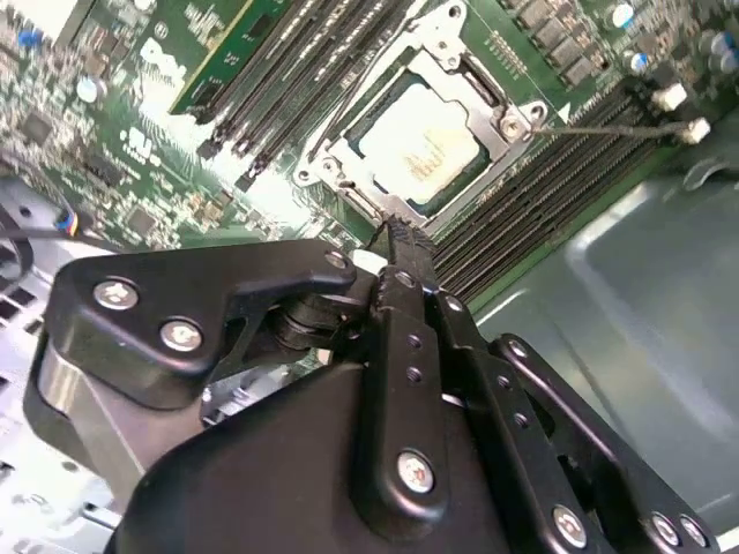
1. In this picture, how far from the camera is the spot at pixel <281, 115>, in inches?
7.9 in
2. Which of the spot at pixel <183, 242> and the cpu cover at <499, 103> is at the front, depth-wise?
The cpu cover at <499, 103>
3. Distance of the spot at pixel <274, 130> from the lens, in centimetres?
20.5 cm
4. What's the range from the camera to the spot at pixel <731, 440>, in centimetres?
12.7 cm
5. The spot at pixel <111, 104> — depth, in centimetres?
20.0 cm
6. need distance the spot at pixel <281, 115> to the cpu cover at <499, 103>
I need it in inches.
3.8 in
